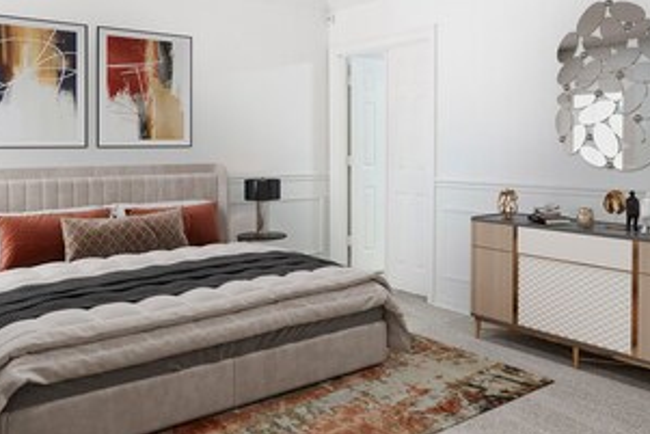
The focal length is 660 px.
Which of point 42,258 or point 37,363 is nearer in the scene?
point 37,363

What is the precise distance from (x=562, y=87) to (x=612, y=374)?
188cm

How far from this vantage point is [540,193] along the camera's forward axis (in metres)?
4.54

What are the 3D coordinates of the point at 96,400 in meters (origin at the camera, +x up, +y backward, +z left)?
(-0.76, -3.13, 0.94)

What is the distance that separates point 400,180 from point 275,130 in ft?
4.06

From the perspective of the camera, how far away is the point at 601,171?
4.10 metres

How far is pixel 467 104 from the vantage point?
504cm

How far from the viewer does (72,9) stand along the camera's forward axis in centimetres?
519

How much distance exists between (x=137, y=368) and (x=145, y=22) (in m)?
3.20

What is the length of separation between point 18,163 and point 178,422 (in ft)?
8.79

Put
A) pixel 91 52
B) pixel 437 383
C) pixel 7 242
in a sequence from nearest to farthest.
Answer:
pixel 437 383 → pixel 7 242 → pixel 91 52

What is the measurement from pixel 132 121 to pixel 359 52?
2070mm

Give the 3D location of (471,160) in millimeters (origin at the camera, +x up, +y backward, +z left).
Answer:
(444, -5066, -1161)

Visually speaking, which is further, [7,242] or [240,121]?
[240,121]

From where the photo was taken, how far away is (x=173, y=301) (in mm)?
3509

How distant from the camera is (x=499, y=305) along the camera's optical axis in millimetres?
4365

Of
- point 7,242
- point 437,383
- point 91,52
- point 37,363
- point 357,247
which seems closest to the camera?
point 37,363

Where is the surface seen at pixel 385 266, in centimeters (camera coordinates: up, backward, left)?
(-46, -645, -61)

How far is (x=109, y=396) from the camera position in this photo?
3.16 m

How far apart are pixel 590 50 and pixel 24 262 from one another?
3.81 metres

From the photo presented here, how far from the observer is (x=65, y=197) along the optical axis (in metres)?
5.22

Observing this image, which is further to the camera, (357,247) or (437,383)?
(357,247)

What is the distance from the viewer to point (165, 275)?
4062 millimetres
